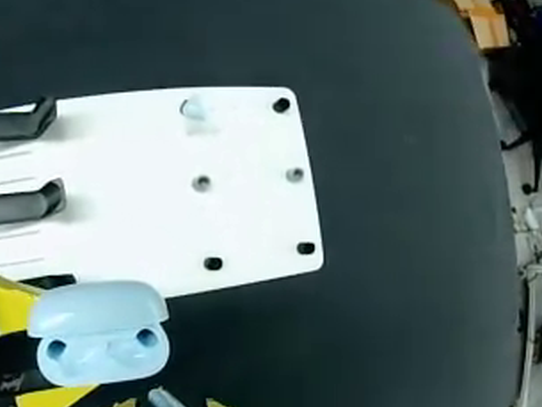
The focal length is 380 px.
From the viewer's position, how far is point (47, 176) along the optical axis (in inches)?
9.10

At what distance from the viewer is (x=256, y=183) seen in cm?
30.0

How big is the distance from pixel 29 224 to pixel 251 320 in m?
0.187

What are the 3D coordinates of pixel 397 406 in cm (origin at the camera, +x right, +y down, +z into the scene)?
(15.5, 21.4, 36.2)

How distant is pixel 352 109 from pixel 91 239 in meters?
0.272

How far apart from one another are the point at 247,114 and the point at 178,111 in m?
0.058

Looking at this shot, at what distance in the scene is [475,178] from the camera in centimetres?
45.3

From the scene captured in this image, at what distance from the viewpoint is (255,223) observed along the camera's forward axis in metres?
0.295

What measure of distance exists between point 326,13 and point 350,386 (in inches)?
15.11

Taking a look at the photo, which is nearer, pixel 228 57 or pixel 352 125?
pixel 228 57

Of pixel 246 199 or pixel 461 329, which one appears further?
pixel 461 329

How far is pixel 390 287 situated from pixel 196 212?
0.211 meters

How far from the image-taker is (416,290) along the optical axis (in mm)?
380

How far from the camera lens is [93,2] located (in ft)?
0.884

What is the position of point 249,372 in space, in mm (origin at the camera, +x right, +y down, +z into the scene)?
(-13, 138, 287)

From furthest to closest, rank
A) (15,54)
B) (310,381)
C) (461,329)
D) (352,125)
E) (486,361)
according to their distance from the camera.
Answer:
1. (486,361)
2. (461,329)
3. (352,125)
4. (310,381)
5. (15,54)

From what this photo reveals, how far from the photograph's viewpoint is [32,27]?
0.802ft

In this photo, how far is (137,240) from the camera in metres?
0.254

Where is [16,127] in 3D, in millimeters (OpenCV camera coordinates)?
(-166, -59, 208)

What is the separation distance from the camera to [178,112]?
0.917 feet

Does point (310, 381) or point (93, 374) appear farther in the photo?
point (310, 381)

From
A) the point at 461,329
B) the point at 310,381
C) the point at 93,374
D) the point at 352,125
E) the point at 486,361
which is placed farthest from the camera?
the point at 486,361

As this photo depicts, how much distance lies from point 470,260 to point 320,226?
0.791 feet
